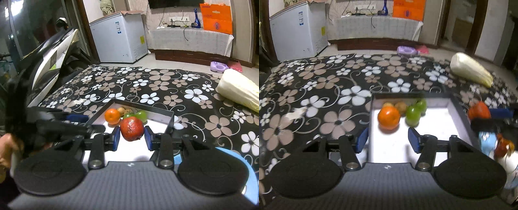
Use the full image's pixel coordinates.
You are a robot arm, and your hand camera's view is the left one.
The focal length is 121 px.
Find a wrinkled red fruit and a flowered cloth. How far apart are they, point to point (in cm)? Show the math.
Wrinkled red fruit: at (132, 128), depth ≈ 13.6 cm
Flowered cloth: at (162, 84), depth ≈ 40.9 cm
Difference across the image ≈ 13.7 cm
Depth difference = 40.9 − 13.6 = 27.3 cm
Total distance = √(difference across the image² + depth difference²) = √(13.7² + 27.3²) = 30.5 cm
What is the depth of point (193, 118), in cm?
26.0
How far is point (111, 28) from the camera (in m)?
1.644
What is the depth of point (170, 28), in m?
1.477
